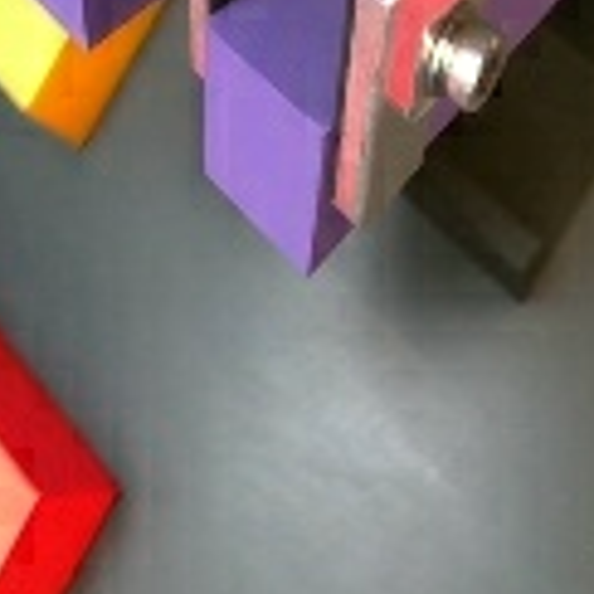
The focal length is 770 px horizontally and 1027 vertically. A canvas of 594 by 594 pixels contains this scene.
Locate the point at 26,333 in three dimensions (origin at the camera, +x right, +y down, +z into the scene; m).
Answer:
(-0.103, 0.010, 0.285)

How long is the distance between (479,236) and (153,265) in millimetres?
122

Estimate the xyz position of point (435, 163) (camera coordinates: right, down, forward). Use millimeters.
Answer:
(36, -26, 201)

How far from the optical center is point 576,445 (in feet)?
0.763

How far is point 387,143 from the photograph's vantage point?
137 mm

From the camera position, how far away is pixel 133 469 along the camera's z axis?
26.8cm

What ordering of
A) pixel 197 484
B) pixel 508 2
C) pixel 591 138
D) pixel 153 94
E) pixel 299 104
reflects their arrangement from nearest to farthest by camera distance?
pixel 299 104
pixel 508 2
pixel 591 138
pixel 197 484
pixel 153 94

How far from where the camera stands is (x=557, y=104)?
0.779 ft

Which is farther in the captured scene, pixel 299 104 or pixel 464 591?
pixel 464 591

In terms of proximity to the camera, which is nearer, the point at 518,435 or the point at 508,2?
the point at 508,2

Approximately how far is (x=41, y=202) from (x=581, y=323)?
0.196 metres

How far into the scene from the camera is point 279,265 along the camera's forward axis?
0.262 meters

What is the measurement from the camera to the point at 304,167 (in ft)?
0.485

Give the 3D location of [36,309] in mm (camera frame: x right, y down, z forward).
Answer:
(-99, 3, 285)

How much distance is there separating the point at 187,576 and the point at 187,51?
142mm

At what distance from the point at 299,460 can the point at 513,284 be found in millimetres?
80

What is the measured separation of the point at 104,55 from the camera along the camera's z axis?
0.888 ft

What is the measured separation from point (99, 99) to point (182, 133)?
1.32 inches

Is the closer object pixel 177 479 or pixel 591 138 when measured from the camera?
pixel 591 138

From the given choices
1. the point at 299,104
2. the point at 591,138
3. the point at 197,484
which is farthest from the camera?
the point at 197,484

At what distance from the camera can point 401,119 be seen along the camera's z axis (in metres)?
0.137

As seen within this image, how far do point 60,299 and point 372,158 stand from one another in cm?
18.1

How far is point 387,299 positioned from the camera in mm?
252
